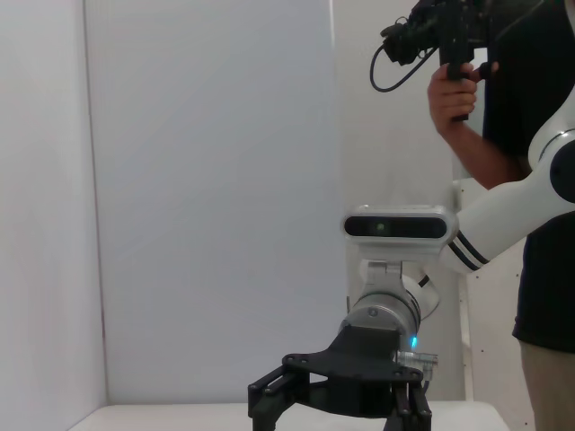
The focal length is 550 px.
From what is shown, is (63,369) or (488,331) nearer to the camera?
(63,369)

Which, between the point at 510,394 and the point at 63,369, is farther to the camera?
the point at 510,394

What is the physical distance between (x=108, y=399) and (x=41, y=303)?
0.227m

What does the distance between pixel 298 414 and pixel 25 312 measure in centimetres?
36.6

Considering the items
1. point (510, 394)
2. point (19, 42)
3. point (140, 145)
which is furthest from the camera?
point (510, 394)

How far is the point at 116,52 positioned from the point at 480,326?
116.6 centimetres

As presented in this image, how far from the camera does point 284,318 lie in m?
0.796

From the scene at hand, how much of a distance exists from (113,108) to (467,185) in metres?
1.020

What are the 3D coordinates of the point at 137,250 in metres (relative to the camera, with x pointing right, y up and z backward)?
(-0.219, -0.050, -0.831)

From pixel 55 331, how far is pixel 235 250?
0.263 m

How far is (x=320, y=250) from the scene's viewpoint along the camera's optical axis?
784 millimetres

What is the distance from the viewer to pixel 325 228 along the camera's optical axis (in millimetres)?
782

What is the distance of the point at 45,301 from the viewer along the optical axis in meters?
0.695

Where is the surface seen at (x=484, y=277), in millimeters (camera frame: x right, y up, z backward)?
(548, -160, -1487)

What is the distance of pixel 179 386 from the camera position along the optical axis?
827mm

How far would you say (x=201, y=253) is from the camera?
817 mm

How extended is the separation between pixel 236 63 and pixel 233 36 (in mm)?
39

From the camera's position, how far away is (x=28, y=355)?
654mm

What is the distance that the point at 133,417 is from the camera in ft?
2.502

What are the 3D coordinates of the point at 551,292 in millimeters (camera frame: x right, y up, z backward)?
(386, -107, -791)

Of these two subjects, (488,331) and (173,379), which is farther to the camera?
(488,331)

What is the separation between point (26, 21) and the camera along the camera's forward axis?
0.689 meters

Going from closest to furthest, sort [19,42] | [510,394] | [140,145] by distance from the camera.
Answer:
[19,42]
[140,145]
[510,394]
